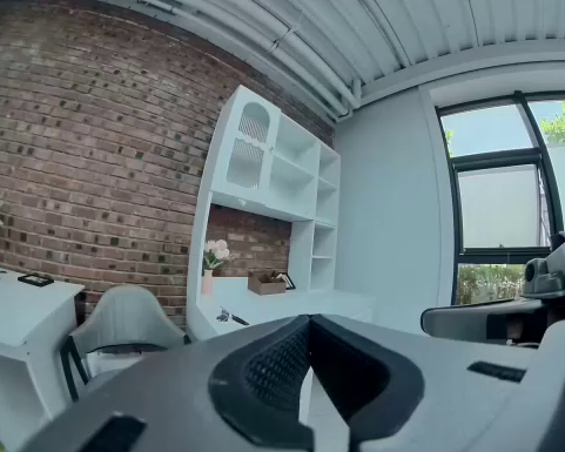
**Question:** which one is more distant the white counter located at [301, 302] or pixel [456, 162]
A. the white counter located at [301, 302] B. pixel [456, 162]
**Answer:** B

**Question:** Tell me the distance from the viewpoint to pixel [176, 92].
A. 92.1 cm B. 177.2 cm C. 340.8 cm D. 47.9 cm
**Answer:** A

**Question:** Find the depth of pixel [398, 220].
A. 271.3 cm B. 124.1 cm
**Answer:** B

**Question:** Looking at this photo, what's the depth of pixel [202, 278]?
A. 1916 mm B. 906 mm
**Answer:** B

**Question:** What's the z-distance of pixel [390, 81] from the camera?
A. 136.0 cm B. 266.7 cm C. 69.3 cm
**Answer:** A

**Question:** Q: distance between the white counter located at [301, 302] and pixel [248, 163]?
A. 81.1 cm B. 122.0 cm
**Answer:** A

